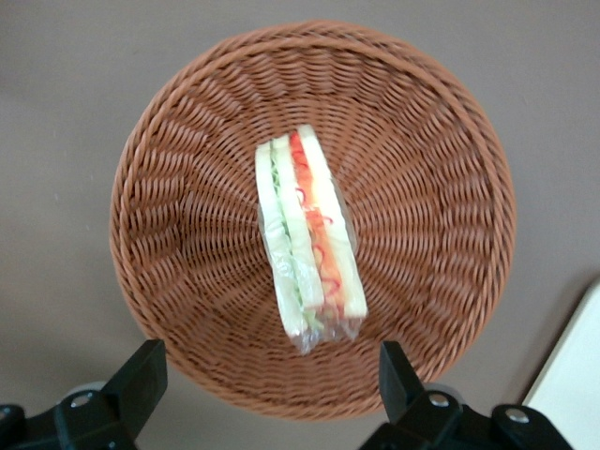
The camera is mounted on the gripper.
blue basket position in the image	No blue basket visible
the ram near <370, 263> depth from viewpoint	No ram in view
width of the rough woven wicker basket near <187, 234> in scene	288 millimetres
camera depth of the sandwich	207 millimetres
